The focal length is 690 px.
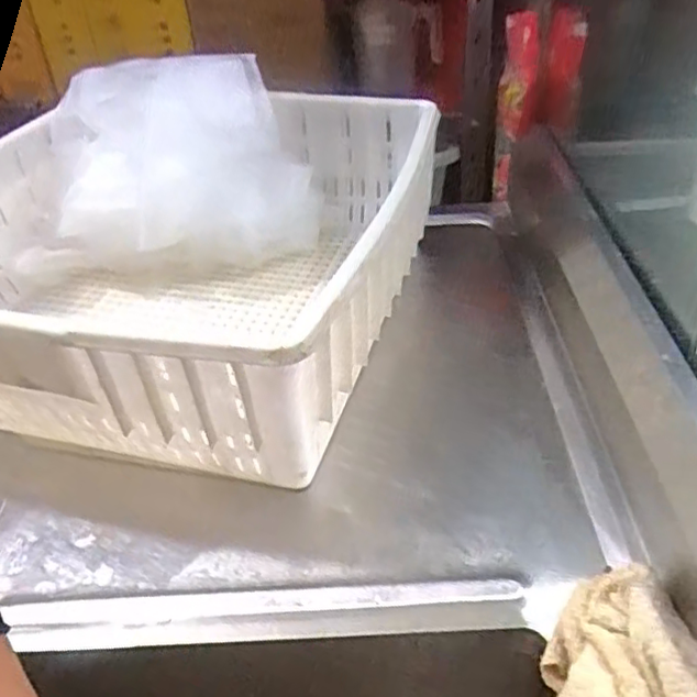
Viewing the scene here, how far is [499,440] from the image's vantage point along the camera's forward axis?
0.63m

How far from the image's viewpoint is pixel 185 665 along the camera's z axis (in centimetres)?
48.6

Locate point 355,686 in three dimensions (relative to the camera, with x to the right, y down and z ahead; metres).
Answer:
(0.005, 0.257, 0.525)

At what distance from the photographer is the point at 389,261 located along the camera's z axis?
0.64 metres

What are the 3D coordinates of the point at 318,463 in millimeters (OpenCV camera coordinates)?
(-25, 96, 580)

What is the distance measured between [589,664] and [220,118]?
706 mm

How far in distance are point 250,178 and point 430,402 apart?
37.8cm

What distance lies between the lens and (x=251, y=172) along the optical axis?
0.86 meters

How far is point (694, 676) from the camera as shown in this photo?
0.38 meters

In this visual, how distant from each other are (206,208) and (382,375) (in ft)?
1.10

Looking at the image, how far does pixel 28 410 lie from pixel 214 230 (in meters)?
0.35

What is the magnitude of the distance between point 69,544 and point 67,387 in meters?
0.13

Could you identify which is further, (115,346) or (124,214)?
(124,214)

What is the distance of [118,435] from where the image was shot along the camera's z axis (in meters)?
0.58

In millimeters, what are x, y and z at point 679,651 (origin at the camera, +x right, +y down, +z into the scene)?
(189, 172, 395)

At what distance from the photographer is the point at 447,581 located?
1.592ft

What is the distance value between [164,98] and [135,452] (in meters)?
0.45

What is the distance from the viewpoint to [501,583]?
477 millimetres

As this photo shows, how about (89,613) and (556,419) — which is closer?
(89,613)

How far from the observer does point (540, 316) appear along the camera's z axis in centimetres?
73.0

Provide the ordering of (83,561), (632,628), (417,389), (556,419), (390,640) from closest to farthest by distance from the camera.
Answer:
(632,628) < (390,640) < (83,561) < (556,419) < (417,389)

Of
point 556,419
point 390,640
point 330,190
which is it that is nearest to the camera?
point 390,640

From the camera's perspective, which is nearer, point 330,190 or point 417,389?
point 417,389
